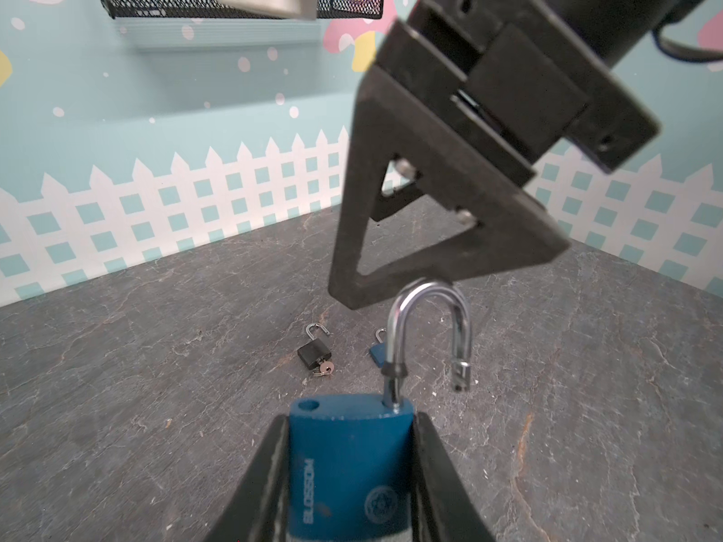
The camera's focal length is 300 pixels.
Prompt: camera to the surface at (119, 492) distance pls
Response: 25.6 cm

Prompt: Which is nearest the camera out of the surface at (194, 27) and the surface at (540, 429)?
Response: The surface at (540, 429)

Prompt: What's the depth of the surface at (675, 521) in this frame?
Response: 25.8 cm

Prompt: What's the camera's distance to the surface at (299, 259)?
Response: 54.5 cm

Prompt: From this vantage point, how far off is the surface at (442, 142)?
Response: 7.2 cm

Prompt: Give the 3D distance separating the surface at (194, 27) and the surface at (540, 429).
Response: 69.9 cm

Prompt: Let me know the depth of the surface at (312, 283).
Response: 48.9 cm

